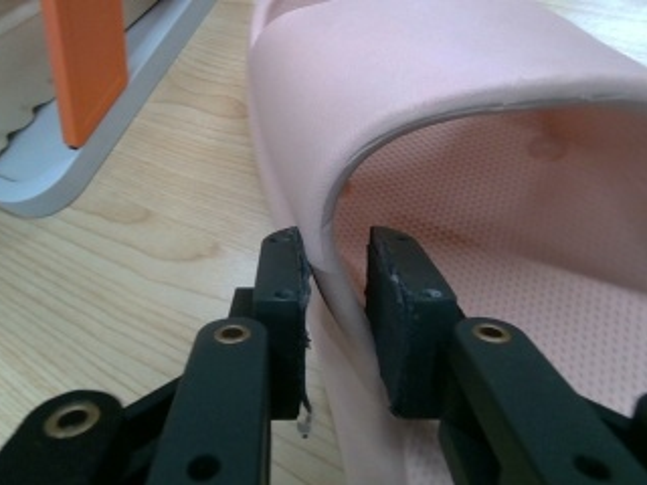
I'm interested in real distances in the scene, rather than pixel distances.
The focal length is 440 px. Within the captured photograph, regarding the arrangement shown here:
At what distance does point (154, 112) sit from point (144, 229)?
0.059 metres

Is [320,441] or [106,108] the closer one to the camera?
[320,441]

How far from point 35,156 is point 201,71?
0.080 metres

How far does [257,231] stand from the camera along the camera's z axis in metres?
0.160

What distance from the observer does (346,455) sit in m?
0.118

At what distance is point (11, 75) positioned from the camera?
16.5cm

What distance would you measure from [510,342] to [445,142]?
0.093 metres

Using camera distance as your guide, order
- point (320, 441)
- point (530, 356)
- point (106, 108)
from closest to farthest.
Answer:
point (530, 356) → point (320, 441) → point (106, 108)

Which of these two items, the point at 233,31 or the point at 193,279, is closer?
the point at 193,279

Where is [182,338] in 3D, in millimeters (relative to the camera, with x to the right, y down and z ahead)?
(-48, 32, 146)

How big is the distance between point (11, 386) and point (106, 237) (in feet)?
0.200

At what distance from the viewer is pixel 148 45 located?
0.193 meters

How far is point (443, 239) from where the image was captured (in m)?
0.141

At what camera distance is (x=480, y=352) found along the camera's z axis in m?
0.067

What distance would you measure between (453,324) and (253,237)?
98mm

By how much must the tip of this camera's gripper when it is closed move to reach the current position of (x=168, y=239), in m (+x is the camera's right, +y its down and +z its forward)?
(-0.061, -0.008, 0.050)

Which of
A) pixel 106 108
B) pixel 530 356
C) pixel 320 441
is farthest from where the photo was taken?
pixel 106 108

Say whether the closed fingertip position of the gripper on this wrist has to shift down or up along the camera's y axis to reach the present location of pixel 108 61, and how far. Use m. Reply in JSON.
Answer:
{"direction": "up", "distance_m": 0.078}

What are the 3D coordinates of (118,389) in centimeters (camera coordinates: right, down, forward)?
(-6.8, 4.8, 14.1)

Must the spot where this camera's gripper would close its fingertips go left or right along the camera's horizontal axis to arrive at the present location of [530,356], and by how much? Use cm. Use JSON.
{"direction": "right", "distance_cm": 2.7}

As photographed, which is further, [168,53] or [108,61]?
[168,53]

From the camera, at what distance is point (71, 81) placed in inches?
6.16

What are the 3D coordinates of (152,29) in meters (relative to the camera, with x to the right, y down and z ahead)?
(-0.079, -0.099, 0.198)

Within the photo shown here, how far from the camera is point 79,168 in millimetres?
173

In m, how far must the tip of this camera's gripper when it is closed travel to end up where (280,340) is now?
0.040

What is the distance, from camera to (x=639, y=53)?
17.0 cm

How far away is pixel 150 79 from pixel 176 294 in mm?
104
